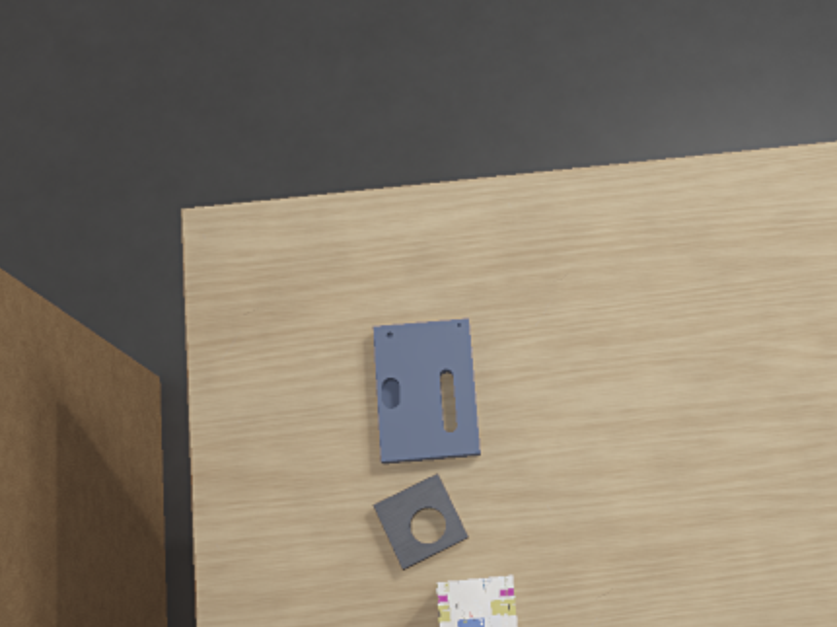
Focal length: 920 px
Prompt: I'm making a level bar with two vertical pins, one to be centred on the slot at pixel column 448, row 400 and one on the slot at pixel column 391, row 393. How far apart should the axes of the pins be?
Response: 59 mm.

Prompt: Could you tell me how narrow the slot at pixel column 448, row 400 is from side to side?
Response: 14 mm.

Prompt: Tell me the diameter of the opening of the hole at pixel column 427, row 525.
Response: 36 mm.

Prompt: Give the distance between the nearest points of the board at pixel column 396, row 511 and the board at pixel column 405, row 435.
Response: 16 mm.

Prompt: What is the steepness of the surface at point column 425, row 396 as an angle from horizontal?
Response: 0°.

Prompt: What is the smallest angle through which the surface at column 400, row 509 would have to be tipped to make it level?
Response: 1°.

